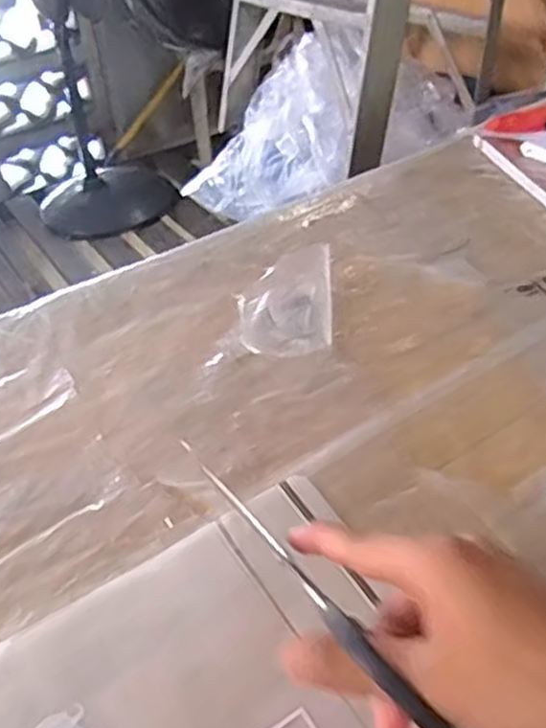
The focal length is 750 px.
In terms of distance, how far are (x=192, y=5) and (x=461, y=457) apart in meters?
2.026

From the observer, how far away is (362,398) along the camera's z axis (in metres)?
0.498

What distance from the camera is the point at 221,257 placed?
2.068 ft

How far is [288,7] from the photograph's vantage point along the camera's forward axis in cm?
140.8

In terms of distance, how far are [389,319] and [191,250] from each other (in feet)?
0.629

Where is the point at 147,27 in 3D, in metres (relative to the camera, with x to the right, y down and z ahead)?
(-0.360, -0.963, 2.143)

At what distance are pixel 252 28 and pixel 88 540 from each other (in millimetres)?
1411

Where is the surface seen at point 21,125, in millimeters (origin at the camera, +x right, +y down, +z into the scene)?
(-809, -768, 2425)

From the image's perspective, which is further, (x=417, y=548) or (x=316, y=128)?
(x=316, y=128)

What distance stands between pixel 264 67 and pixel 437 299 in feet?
3.977

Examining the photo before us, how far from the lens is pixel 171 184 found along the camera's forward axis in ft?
7.856

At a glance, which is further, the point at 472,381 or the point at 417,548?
the point at 472,381

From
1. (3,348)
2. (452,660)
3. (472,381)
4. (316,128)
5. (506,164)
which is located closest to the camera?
(452,660)

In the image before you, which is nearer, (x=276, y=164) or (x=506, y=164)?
(x=506, y=164)

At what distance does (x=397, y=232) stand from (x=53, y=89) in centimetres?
210.4

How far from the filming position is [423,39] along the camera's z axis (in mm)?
1737

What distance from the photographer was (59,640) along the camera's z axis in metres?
0.387

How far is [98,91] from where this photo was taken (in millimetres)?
2279

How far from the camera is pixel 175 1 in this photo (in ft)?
6.954

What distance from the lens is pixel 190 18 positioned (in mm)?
2120

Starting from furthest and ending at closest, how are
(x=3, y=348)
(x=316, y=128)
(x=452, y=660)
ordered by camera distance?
1. (x=316, y=128)
2. (x=3, y=348)
3. (x=452, y=660)

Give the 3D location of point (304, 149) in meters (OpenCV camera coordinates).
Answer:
(0.060, -0.412, 1.442)

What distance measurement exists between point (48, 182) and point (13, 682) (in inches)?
93.23
